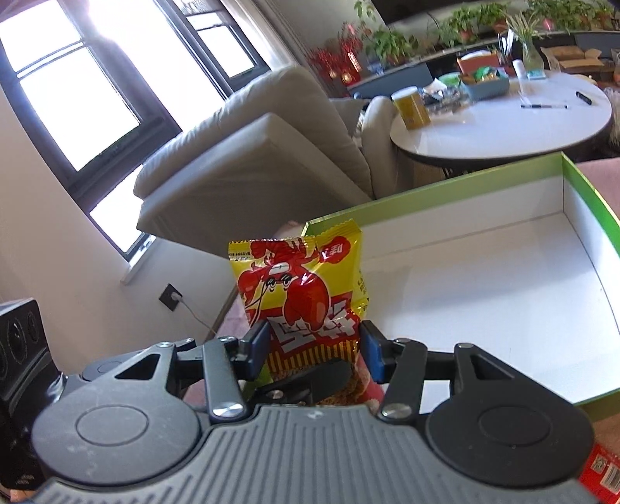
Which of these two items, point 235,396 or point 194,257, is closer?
point 235,396

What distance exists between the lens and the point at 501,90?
62.5 cm

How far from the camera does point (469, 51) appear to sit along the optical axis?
140.7cm

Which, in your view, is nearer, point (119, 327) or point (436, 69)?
point (119, 327)

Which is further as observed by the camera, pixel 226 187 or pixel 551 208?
pixel 226 187

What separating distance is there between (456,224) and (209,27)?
219.0 centimetres

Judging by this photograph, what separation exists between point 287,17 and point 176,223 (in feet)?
7.214

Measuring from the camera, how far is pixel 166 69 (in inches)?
48.79

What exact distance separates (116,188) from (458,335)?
1.292 meters

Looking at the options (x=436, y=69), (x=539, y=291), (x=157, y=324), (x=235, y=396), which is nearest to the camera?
(x=235, y=396)

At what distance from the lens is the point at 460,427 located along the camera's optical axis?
46 millimetres

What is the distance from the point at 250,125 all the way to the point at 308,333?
43.3 cm

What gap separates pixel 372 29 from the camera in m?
1.675

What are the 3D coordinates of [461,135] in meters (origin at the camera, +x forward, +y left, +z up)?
(0.604, -0.374, 0.310)

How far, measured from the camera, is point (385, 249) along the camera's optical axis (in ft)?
0.981

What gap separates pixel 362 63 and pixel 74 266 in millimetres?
2262

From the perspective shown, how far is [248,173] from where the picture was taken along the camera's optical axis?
48.3 cm

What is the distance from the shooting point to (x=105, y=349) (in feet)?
2.559

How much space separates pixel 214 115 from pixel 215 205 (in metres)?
0.196

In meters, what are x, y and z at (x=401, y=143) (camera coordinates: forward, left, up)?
(0.741, -0.252, 0.325)

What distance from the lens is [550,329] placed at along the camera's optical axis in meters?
0.152

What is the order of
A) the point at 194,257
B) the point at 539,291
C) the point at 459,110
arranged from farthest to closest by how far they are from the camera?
1. the point at 194,257
2. the point at 459,110
3. the point at 539,291

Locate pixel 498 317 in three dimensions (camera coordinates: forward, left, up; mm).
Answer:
(186, -145, -45)
